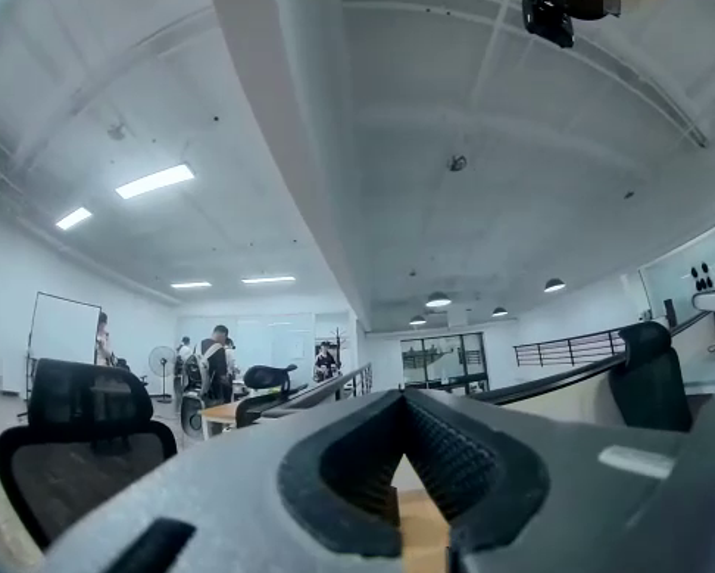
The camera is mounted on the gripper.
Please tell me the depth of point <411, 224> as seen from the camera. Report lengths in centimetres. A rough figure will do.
about 406 centimetres
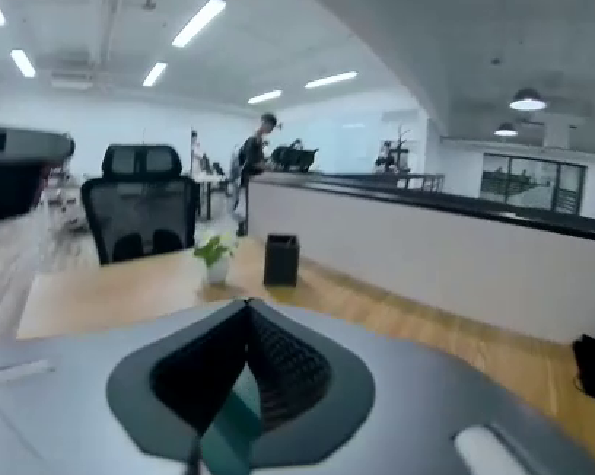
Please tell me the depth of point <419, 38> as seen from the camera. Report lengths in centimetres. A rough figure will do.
about 200 centimetres
